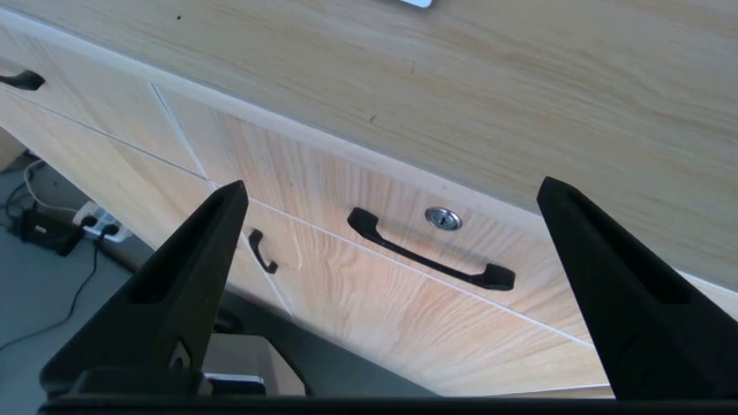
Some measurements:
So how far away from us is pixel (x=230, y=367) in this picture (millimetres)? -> roughly 859 millimetres
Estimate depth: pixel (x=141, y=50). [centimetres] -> roughly 26.5 centimetres
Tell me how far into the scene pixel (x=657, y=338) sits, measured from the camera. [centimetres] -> roughly 7.1 centimetres
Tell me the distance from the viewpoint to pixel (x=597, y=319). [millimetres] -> roughly 91 millimetres
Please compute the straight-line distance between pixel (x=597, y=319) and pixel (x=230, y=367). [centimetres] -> roughly 92.1 centimetres
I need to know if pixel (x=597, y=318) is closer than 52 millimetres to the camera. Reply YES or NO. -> NO
